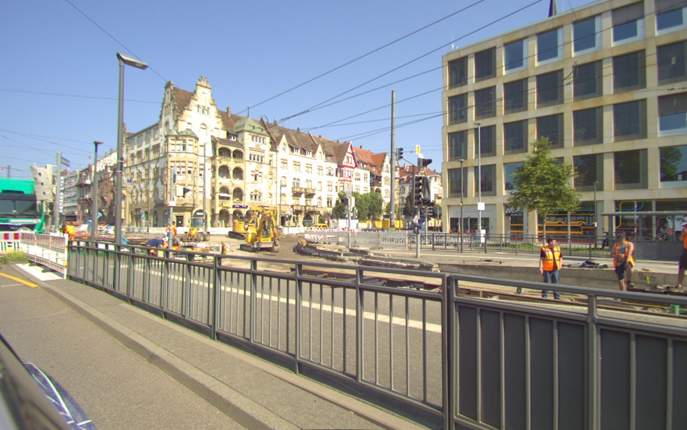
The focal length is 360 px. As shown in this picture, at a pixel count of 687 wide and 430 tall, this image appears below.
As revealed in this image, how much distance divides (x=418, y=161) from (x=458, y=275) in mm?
5419

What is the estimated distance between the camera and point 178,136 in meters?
56.4

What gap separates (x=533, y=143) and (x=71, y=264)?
90.4 feet

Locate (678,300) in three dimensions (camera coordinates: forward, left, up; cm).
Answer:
(757, -722, -179)

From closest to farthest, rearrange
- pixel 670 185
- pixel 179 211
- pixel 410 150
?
1. pixel 410 150
2. pixel 670 185
3. pixel 179 211

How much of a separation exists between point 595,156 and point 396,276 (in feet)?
80.6

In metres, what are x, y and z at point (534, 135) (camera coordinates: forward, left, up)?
(31.83, -17.49, 6.75)

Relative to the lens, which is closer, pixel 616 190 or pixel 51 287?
pixel 51 287

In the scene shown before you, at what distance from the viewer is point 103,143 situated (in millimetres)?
14592

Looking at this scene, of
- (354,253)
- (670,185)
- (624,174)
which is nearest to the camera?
(354,253)

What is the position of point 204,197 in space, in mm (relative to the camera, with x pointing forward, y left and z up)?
(59817, 22359, 2705)

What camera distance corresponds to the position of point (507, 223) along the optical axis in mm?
33378

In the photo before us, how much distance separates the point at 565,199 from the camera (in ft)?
78.5

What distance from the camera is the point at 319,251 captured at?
22.2 m

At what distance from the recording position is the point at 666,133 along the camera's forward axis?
26.2 m

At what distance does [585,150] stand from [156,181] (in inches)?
2395

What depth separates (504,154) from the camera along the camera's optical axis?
33457mm

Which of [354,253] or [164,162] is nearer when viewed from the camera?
[354,253]

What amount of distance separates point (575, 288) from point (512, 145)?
84.4ft

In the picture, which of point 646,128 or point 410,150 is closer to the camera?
point 410,150

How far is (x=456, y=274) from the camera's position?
13748 millimetres

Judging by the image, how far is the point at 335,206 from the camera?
262ft

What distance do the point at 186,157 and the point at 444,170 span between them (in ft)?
132
